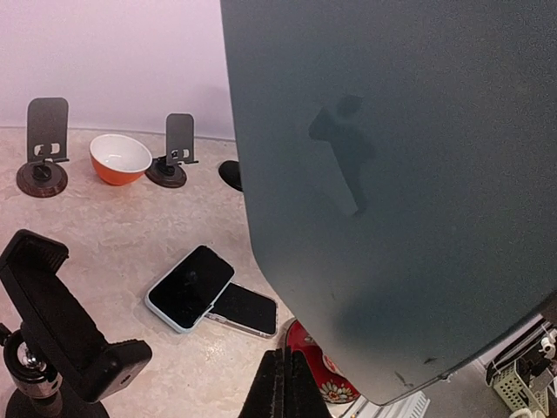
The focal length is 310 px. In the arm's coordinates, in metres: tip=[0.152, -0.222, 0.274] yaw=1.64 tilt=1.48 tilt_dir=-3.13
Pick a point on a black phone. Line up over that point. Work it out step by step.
Black phone: pixel (240, 308)
Spot straight below the gripper: (283, 361)
Error right in the picture ≈ 0.084 m (as if seen from straight overhead; perspective puts the point's pixel left of the landing spot)
Error up in the picture ≈ 0.238 m
Picture right, in the arm's axes = (cos(yaw), sin(yaw)) = (cos(1.64), sin(1.64)) = (-0.069, 0.998)
Picture up, in the arm's axes = (-sin(yaw), cos(yaw)) = (-0.998, -0.069)
Move = error right · picture right + error up · picture up = 0.084 · (-0.069, 0.998) + 0.238 · (-0.998, -0.069) = (-0.243, 0.067) m
New position = tip + move = (0.152, -0.222) + (-0.243, 0.067) = (-0.091, -0.155) m
Distance to move = √((-0.243)² + 0.067²) = 0.252 m
Lined up already (within 0.02 m)? 0.252 ≥ 0.02, so no
